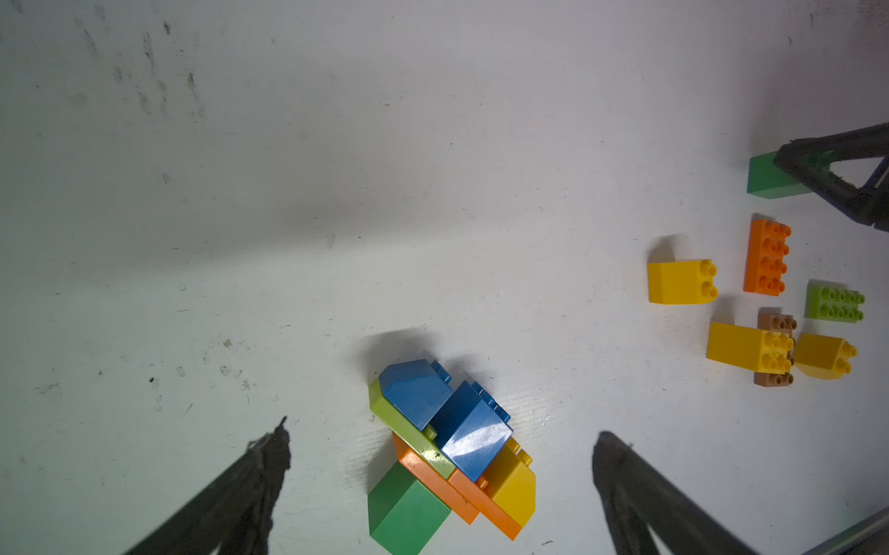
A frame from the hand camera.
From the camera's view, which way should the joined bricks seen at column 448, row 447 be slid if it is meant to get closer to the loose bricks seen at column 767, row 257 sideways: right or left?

Right.

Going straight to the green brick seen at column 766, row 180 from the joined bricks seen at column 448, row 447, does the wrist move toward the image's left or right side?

Right.

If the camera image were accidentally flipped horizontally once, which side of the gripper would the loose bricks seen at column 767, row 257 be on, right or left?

Left.

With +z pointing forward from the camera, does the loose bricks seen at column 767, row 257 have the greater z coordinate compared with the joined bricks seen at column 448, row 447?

Yes.

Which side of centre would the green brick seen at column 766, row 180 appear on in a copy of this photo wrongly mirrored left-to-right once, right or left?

Left.

